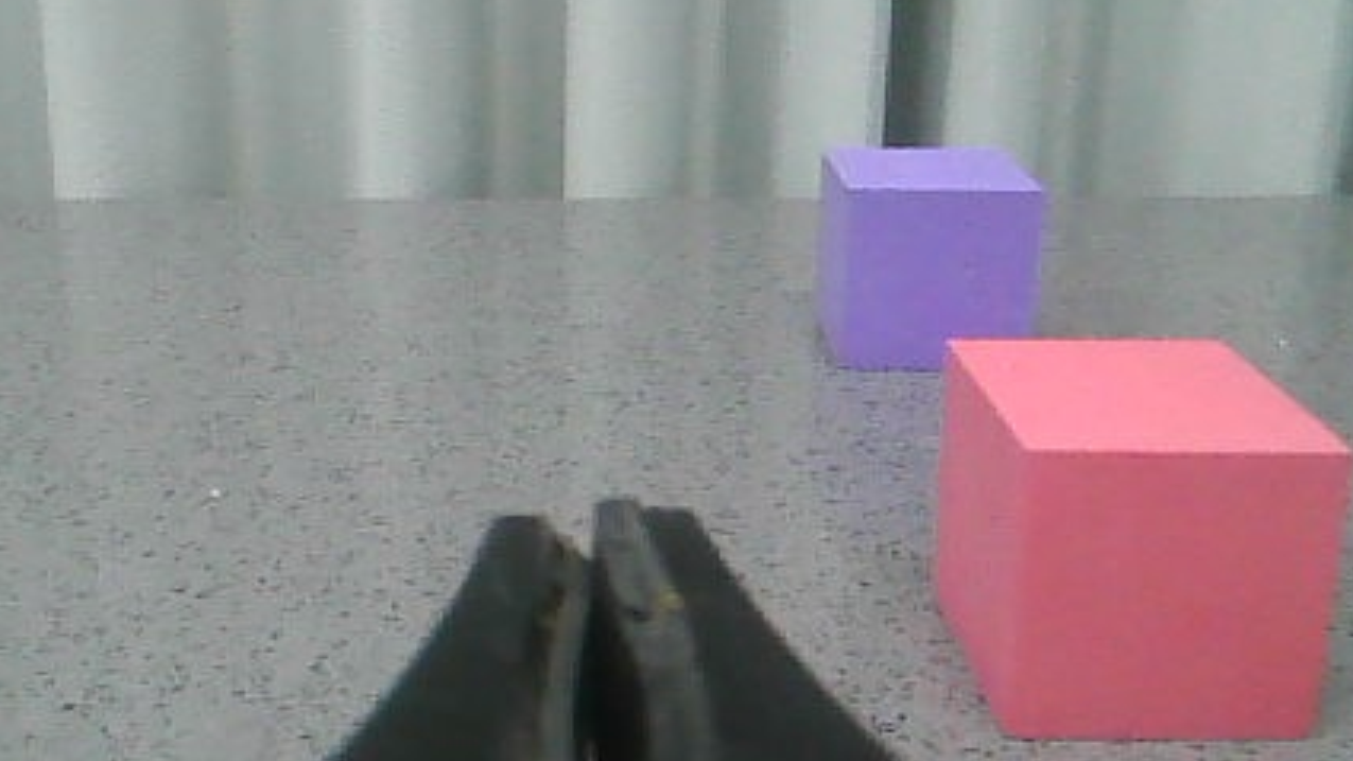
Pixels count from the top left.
Does the red-pink cube at (1138, 498) come before or after the image centre in a right-to-left scan? -> Before
If you scatter-plot the objects' pixel coordinates on matplotlib's default y-up axes without inverting them, which of the red-pink cube at (1138, 498) or the purple cube at (934, 234) is plotted lower? -> The purple cube
After exchanging the positions of the purple cube at (934, 234) and the red-pink cube at (1138, 498), would the camera see the red-pink cube at (1138, 498) as the nearer of the two? -> No
